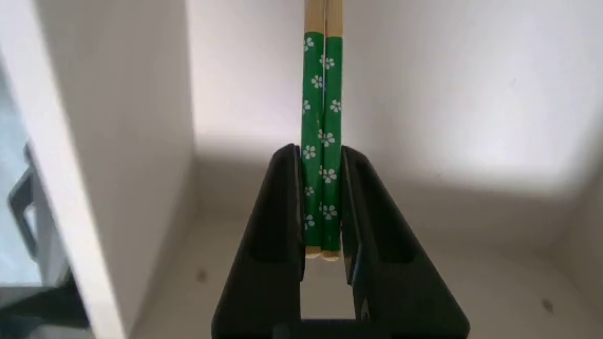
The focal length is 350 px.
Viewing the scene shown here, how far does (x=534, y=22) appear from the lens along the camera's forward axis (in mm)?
232

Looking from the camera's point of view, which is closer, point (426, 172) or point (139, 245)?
point (139, 245)

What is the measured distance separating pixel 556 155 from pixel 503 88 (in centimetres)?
7.5

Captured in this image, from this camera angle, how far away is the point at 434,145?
0.284 meters

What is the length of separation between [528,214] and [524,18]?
168mm

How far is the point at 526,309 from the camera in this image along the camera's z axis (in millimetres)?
258

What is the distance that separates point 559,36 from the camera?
0.234 metres

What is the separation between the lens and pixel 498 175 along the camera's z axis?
0.293 metres

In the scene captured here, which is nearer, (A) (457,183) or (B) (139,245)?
(B) (139,245)

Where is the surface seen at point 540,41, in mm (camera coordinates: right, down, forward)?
(163, -88, 237)

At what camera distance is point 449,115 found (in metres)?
0.270

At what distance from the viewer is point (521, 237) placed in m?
0.311

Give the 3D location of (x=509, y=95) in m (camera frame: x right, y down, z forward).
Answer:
(0.154, -0.055, 0.257)

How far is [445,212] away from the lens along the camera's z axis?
0.317 metres

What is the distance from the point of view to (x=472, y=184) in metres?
0.300

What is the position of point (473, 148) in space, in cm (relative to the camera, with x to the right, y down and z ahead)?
(13.9, -1.7, 28.2)

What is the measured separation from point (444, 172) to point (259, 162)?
0.522ft

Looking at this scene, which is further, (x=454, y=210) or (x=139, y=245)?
(x=454, y=210)

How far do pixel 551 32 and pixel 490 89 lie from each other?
0.050 m

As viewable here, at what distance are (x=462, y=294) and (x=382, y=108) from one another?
0.156 metres

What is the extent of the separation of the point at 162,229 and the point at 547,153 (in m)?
0.301
